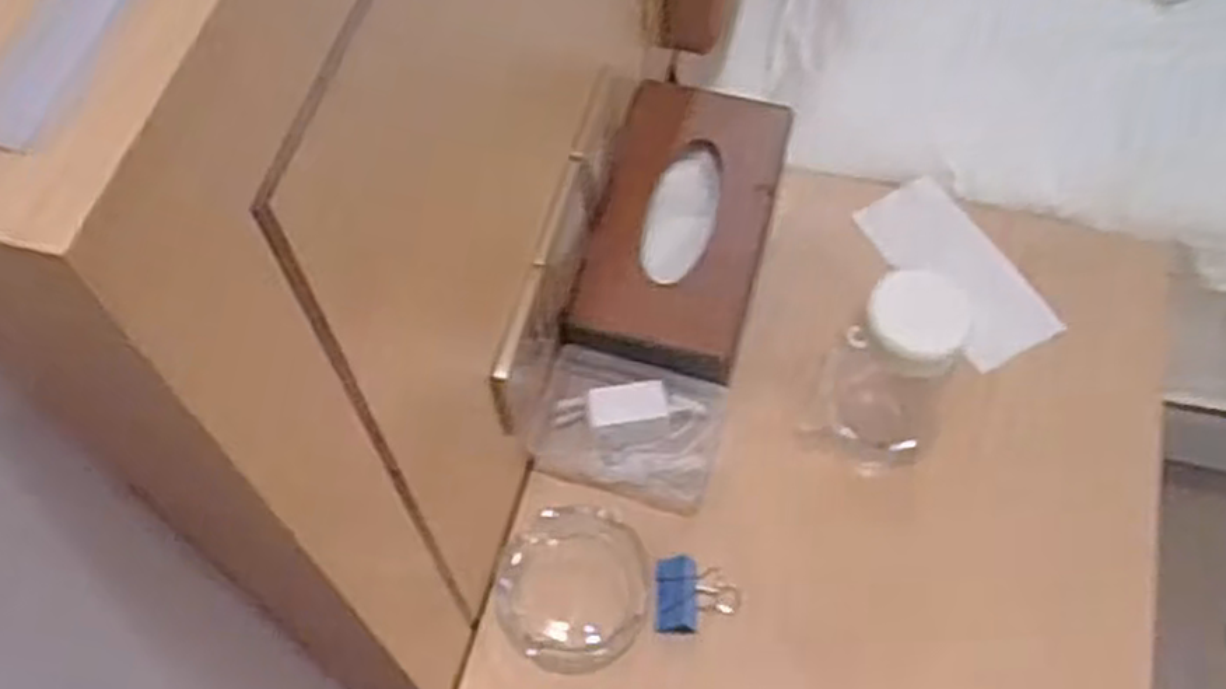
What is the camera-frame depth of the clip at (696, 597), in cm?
74.2
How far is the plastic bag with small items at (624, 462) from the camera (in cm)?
77.8
